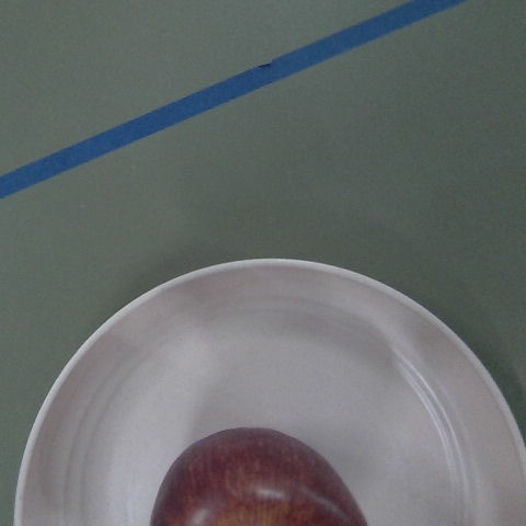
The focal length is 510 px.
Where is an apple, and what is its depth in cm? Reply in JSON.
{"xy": [242, 476], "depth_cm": 16.2}
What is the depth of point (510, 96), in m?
0.231
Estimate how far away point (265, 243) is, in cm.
23.0
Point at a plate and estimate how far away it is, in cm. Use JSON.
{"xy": [306, 350], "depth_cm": 21.9}
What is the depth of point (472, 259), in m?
0.226
